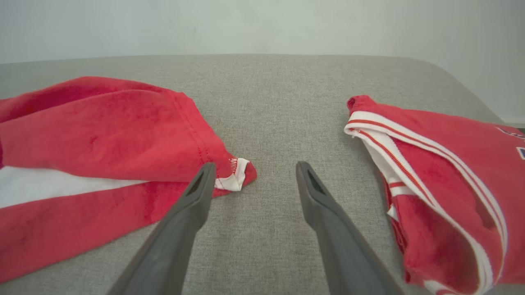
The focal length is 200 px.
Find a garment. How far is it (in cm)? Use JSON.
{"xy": [110, 140], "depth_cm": 14.1}
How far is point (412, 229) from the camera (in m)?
0.132
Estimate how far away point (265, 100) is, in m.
0.240
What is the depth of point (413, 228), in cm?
13.2
